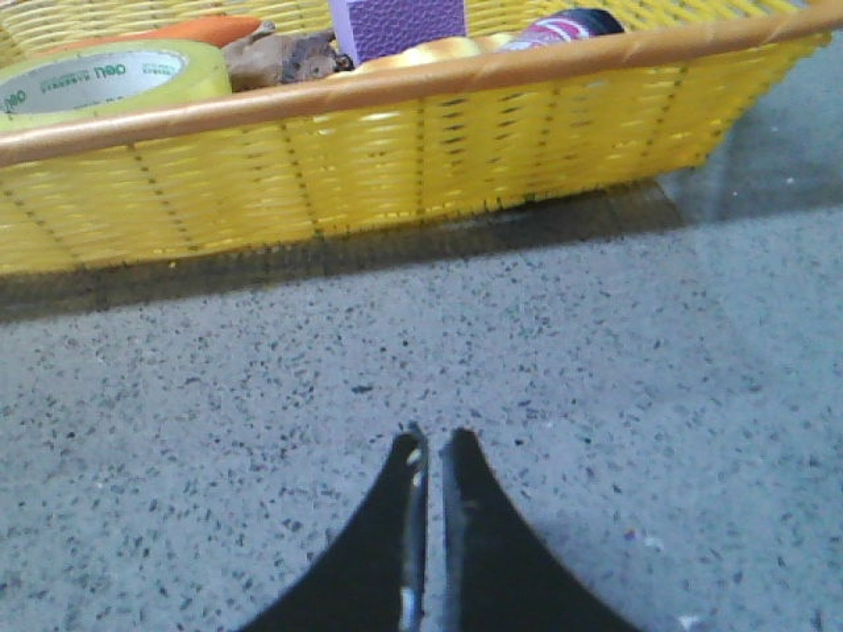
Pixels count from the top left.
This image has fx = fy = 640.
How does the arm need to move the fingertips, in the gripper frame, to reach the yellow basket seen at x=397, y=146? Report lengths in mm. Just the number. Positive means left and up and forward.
[+9, +45, +115]
